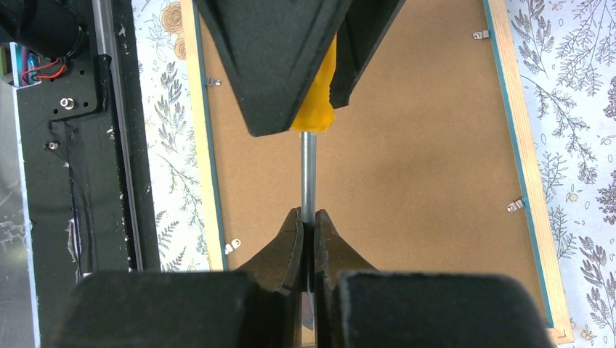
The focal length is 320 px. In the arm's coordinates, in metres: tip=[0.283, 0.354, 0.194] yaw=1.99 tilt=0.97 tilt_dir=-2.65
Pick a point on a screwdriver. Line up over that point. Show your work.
Screwdriver: at (309, 174)
Going straight down, the gripper lands at: (331, 211)
Gap right in the picture ≈ 0.005 m (measured in the arm's xy plane; from this camera angle, the point appears left of the landing spot)
Gap up in the picture ≈ 0.015 m
Picture right, in the arm's axes = (cos(yaw), sin(yaw)) = (cos(1.99), sin(1.99)) = (-0.407, 0.913)
Picture up, in the arm's axes = (-sin(yaw), cos(yaw)) = (-0.913, -0.407)
Move = gap right × picture right + gap up × picture up = 0.005 × (-0.407, 0.913) + 0.015 × (-0.913, -0.407) = (-0.016, -0.002) m
Target = tip + move = (0.283, 0.354) + (-0.016, -0.002) = (0.267, 0.352) m
Length of the move = √((-0.016)² + (-0.002)²) = 0.016 m
Lined up before moving (within 0.02 m)? 0.016 < 0.02, so yes
